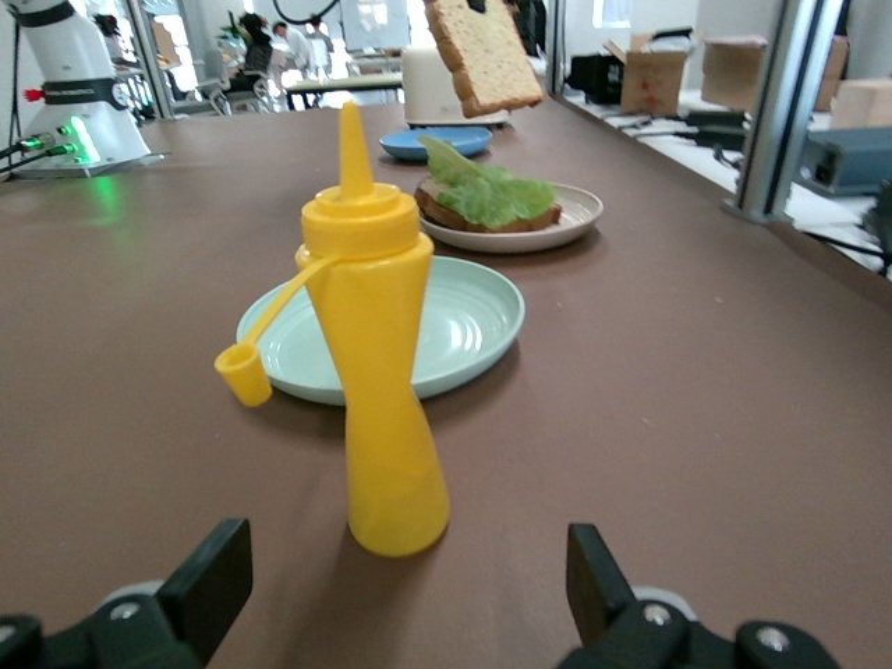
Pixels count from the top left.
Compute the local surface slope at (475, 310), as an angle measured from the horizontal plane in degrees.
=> 9 degrees.
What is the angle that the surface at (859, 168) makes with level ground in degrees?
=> 81 degrees.
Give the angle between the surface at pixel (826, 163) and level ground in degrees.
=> 87 degrees.
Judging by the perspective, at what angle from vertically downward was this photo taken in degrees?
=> 60 degrees.
